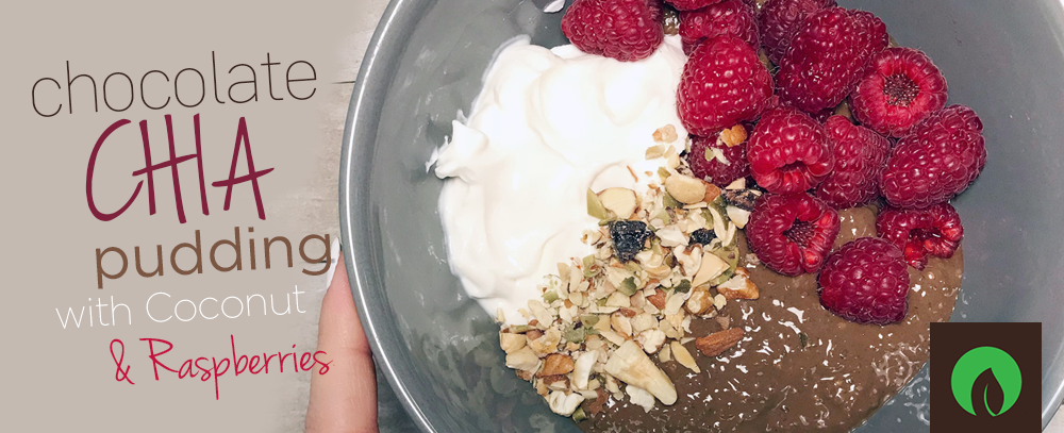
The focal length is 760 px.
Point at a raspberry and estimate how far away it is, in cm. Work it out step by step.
Pixel: (828, 57)
Opposite edges: (784, 102), (870, 14)
Apparent size = sqrt((870 - 784)^2 + (102 - 14)^2) = 123 px
Physical size ≈ 2.5 cm
Distance = focal length * physical size / apparent size = 760 * 2.5 / 123 = 15.4 cm
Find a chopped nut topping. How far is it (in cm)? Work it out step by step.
Pixel: (636, 289)
Opposite edges: (547, 402), (745, 132)
Apparent size = sqrt((745 - 547)^2 + (402 - 132)^2) = 335 px
Physical size ≈ 7.1 cm
Distance = focal length * physical size / apparent size = 760 * 7.1 / 335 = 16.1 cm
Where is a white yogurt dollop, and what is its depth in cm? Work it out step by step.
Pixel: (546, 162)
Opposite edges: (459, 275), (669, 36)
Apparent size = sqrt((669 - 459)^2 + (275 - 36)^2) = 318 px
Physical size ≈ 6.6 cm
Distance = focal length * physical size / apparent size = 760 * 6.6 / 318 = 15.8 cm
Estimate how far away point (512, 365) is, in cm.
16.1
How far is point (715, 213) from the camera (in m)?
0.16
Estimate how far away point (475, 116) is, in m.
0.16
